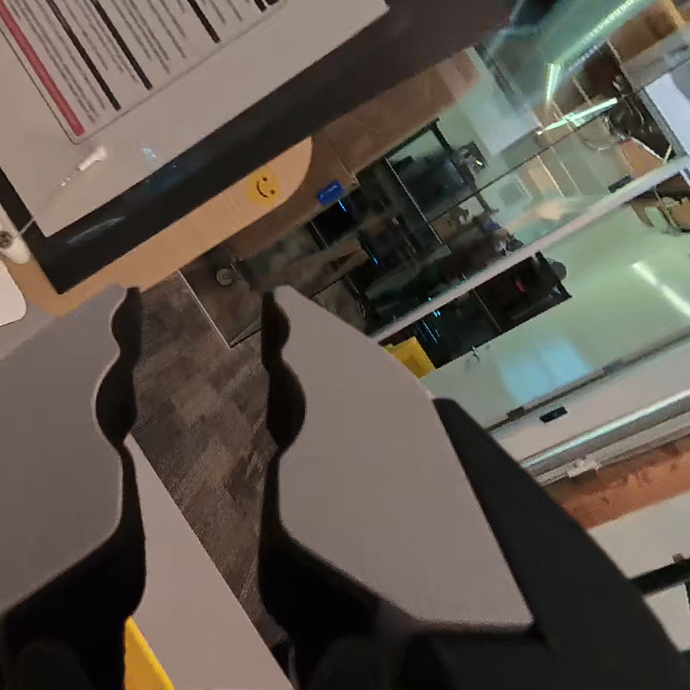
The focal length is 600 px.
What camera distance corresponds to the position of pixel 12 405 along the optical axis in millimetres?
84

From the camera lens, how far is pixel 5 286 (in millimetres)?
537

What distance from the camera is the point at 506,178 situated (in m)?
5.153

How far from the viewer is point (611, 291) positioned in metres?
4.915

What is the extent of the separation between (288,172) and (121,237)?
0.128 meters

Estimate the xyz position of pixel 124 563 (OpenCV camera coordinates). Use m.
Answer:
(-0.027, 0.026, 0.069)

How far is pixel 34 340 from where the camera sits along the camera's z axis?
9.8 cm

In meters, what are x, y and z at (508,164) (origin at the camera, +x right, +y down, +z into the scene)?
(1.208, -1.466, 5.198)

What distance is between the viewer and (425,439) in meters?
0.092

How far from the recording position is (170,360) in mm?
2319

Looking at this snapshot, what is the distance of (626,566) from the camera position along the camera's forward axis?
4917 mm

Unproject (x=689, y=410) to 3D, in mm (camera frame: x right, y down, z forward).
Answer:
(2167, 422, 4643)

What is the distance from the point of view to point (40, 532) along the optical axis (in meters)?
0.067
